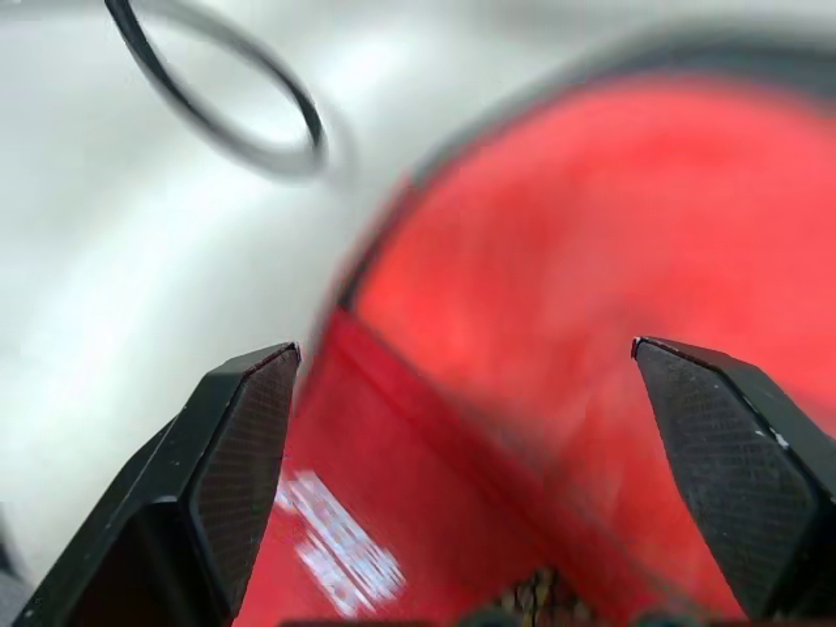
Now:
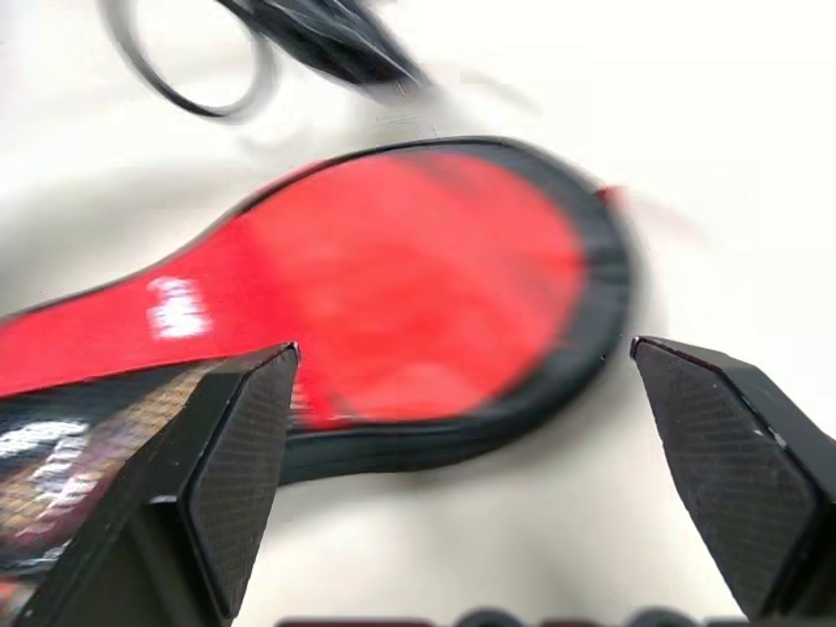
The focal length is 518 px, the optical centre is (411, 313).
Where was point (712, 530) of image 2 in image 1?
on the gripper
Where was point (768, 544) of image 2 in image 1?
on the gripper
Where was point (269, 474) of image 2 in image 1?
on the gripper
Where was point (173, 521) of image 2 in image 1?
on the gripper
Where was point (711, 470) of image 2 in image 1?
on the gripper
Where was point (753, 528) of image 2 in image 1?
on the gripper
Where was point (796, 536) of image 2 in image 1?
on the gripper
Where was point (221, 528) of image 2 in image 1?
on the gripper
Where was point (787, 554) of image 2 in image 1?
on the gripper
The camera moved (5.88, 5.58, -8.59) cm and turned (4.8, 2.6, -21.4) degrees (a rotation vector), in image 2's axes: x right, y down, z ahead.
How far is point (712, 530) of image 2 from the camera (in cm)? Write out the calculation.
Match in image 1: it moves with the camera, so can't triangulate
Depth by eye: about 7.7 cm
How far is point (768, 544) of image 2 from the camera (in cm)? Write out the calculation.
Match in image 1: it moves with the camera, so can't triangulate
Depth by eye: about 6.5 cm
